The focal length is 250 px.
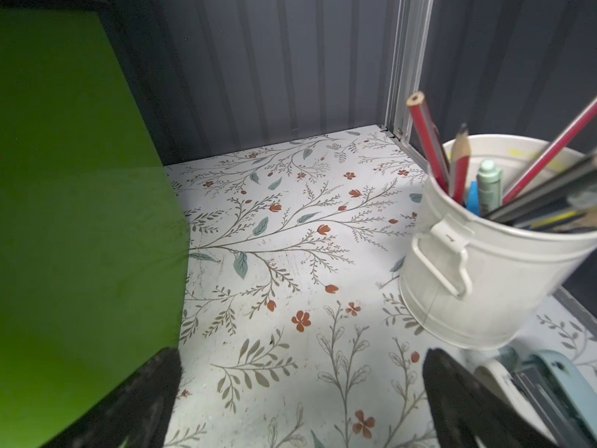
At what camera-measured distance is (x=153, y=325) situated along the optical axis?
180mm

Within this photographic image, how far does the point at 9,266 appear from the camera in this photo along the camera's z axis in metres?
0.09

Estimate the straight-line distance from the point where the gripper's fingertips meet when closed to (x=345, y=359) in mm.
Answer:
110

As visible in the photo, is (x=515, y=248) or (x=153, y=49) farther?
(x=153, y=49)

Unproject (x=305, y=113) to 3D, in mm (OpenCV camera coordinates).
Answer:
(13, -192, 458)

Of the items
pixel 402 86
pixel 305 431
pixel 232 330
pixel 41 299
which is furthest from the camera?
pixel 402 86

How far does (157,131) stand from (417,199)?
43.2 centimetres

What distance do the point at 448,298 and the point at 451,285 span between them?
0.01 m

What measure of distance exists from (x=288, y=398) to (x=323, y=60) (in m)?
0.44

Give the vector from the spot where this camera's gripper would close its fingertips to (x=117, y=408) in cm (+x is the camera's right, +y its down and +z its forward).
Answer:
(-4.4, -0.7, -3.4)

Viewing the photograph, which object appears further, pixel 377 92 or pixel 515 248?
pixel 377 92

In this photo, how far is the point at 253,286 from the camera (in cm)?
24.7

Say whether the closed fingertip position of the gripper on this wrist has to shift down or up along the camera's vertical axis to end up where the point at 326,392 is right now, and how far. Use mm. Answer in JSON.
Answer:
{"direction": "down", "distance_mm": 61}

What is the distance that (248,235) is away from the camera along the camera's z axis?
29.7cm

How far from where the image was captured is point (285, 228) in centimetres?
29.9

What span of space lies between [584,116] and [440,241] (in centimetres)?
11.7

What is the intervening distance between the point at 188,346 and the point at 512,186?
0.883ft

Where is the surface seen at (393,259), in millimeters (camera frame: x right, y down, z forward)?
(94, 33, 249)

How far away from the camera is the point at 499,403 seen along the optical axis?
68mm

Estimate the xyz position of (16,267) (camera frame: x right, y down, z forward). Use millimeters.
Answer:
(-104, 15, 95)

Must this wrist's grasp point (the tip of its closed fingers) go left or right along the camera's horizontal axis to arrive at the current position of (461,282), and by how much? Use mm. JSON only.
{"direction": "right", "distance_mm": 88}

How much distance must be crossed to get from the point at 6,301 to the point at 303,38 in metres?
0.43

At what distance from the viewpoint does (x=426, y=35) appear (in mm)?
376

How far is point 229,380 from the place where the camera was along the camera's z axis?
0.622 feet

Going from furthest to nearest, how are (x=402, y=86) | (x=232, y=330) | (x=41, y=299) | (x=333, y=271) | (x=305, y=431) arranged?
(x=402, y=86) → (x=333, y=271) → (x=232, y=330) → (x=305, y=431) → (x=41, y=299)

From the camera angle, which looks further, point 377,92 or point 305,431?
point 377,92

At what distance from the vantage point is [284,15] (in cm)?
36.5
